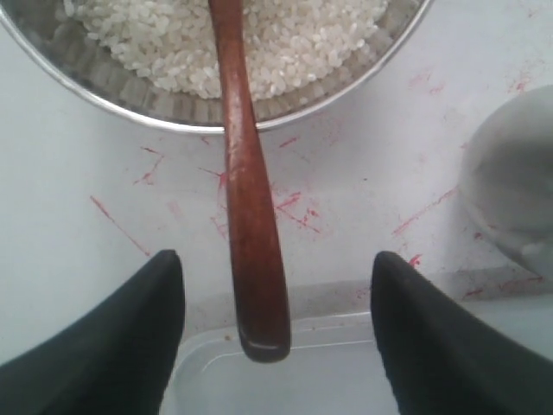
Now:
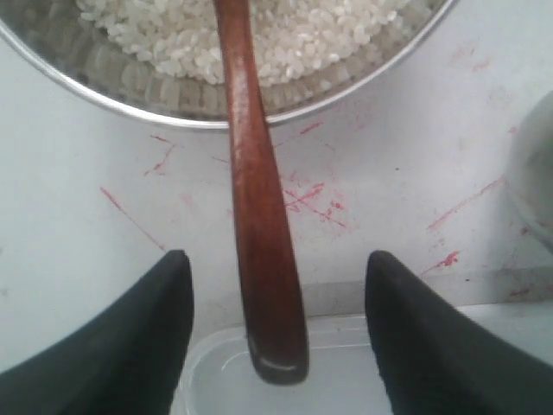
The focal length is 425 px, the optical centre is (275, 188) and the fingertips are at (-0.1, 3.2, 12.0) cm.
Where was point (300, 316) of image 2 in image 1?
[284, 302]
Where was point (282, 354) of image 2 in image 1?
[268, 336]
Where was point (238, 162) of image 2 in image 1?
[233, 160]
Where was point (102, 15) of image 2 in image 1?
[107, 36]
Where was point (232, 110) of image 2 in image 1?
[228, 116]
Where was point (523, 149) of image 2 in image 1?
[473, 161]
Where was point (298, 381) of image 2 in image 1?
[280, 359]
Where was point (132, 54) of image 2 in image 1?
[132, 71]
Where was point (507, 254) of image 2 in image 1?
[462, 257]
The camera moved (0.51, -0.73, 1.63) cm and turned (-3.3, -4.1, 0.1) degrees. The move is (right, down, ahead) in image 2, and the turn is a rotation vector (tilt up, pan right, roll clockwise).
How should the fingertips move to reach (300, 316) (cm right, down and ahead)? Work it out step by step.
Match in image 1: (284, 302)
Lens distortion: small
Without the rotation = (284, 302) rotated by (3.3, 4.1, -0.1) degrees = (314, 276)
Shift in y = 276 - 316 = -40 px
Pixels from centre = 276 - 188 = 88 px
Depth = (focal length * move down - pixels from centre * move ahead) / shift = (425 * (-0.73) - 88 * 1.63) / (-40) = (-310.25 - 143.44) / (-40) = -453.69 / (-40) = 11.3 cm
Right of the camera = (x - centre x) * depth / focal length = (300 - 275) * 11.3 / 425 = 0.7 cm
Down from the camera = (y - centre y) * depth / focal length = (316 - 188) * 11.3 / 425 = 3.4 cm
Offset = (right, down, depth) - fingertips = (0.7, 3.4, 11.3) - (-0.1, 3.2, 12.0) = (0.8, 0.2, -0.7) cm
Between the fingers? yes
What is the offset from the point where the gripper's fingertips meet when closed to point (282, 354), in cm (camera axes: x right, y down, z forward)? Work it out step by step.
Match in image 1: (268, 336)
Lens distortion: small
Without the rotation = (268, 336) rotated by (3.3, 4.1, -0.1) degrees = (299, 309)
Shift in y = 309 - 354 = -45 px
Pixels from centre = 309 - 188 = 121 px
Depth = (focal length * move down - pixels from centre * move ahead) / shift = (425 * (-0.73) - 121 * 1.63) / (-45) = (-310.25 - 197.23) / (-45) = -507.48 / (-45) = 11.3 cm
Right of the camera = (x - centre x) * depth / focal length = (282 - 275) * 11.3 / 425 = 0.2 cm
Down from the camera = (y - centre y) * depth / focal length = (354 - 188) * 11.3 / 425 = 4.4 cm
Offset = (right, down, depth) - fingertips = (0.2, 4.4, 11.3) - (-0.1, 3.2, 12.0) = (0.3, 1.2, -0.7) cm
Between the fingers? yes
